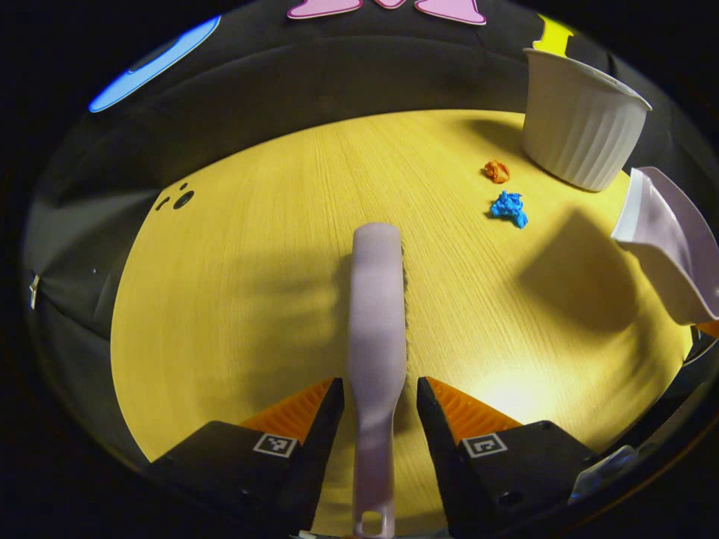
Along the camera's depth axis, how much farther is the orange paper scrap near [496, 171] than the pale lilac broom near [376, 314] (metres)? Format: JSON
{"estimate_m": 0.111}
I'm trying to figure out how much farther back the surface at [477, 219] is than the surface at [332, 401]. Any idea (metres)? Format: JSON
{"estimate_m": 0.118}
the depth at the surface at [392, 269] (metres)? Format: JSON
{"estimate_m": 0.150}
